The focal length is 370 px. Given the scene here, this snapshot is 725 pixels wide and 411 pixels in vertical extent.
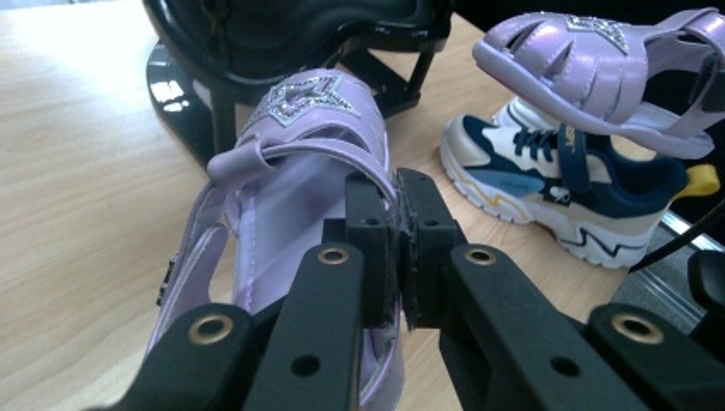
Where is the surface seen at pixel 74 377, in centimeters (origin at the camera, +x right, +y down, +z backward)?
(-16.1, 9.6, -20.6)

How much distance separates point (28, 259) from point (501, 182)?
1.212 feet

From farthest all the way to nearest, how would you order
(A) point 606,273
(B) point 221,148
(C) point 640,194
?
1. (A) point 606,273
2. (C) point 640,194
3. (B) point 221,148

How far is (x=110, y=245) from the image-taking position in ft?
0.843

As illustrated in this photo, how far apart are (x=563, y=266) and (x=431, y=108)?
232mm

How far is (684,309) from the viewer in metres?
1.258

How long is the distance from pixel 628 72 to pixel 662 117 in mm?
53

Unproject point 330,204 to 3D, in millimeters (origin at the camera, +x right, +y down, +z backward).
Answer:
(-12, 0, -136)

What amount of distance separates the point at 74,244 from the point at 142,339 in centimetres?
8.7

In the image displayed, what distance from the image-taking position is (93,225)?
26.3 centimetres

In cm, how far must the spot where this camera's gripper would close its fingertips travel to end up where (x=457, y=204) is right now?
26.6

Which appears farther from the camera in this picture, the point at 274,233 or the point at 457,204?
the point at 457,204

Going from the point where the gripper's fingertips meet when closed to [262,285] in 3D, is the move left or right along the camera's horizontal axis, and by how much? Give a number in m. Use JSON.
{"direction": "left", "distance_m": 0.040}

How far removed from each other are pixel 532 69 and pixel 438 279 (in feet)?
0.506

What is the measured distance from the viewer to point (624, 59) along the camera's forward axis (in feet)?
0.601

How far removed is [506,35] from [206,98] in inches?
10.90

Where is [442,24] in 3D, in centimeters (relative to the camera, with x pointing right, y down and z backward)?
(7.9, -18.0, -36.8)

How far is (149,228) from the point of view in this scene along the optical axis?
0.892 ft

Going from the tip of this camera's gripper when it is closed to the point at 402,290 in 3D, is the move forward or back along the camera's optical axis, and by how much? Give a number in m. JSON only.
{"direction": "back", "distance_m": 0.019}

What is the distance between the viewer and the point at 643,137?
20.9cm

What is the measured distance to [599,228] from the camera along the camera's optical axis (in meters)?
0.336

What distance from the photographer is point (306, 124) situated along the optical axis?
5.06 inches

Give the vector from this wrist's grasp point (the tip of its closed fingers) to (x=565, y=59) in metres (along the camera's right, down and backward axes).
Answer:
(0.093, -0.076, -0.075)

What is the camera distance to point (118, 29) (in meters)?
0.405

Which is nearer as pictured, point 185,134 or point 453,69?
point 185,134

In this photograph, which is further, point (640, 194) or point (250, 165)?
point (640, 194)

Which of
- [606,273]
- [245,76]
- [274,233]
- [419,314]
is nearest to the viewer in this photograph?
[419,314]
